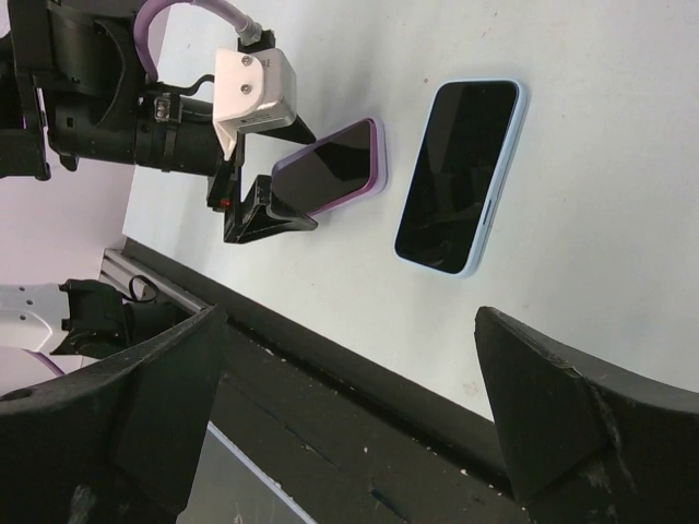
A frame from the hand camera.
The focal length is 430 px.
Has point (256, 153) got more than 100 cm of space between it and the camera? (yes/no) no
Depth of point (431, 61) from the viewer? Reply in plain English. Estimated at 35.8 cm.
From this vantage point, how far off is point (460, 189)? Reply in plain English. Approximately 31.8 cm.
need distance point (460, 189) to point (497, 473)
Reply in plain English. Best guess: 20.3 cm.
